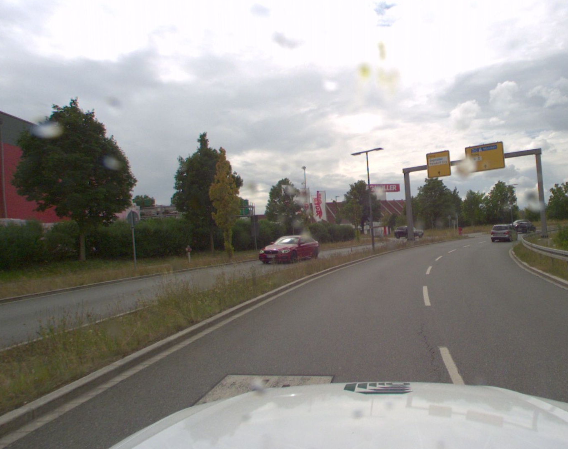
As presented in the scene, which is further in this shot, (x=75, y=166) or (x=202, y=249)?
(x=202, y=249)

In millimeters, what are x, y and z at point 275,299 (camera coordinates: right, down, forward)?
(-100, 1697, 9483)

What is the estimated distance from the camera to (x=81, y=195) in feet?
78.6

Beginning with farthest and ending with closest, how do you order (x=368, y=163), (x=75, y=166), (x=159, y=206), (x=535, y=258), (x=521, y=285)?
1. (x=159, y=206)
2. (x=368, y=163)
3. (x=75, y=166)
4. (x=535, y=258)
5. (x=521, y=285)

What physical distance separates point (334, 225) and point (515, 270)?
36.8m

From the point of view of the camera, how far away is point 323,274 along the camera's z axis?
14740mm

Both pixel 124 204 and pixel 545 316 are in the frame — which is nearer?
pixel 545 316

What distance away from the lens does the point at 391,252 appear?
2529 centimetres

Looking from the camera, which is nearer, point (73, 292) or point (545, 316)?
point (545, 316)

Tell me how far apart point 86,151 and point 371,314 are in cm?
2194

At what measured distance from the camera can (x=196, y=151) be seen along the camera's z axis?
3545 centimetres

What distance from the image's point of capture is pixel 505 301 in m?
7.73

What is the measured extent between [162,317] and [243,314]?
1359 millimetres

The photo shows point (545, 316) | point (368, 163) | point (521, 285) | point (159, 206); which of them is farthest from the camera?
point (159, 206)

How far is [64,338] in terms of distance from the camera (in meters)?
6.58

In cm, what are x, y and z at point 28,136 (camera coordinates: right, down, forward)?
(-1249, -442, 2406)

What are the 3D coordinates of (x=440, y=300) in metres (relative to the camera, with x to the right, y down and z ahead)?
(3.42, 1.63, 8.27)

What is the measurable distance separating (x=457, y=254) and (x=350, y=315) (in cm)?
1720

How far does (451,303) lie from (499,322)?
1.73m

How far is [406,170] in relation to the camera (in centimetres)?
3393

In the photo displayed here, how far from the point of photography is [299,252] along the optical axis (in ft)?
74.4

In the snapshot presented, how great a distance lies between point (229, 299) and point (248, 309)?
111cm

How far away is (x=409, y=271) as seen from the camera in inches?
563
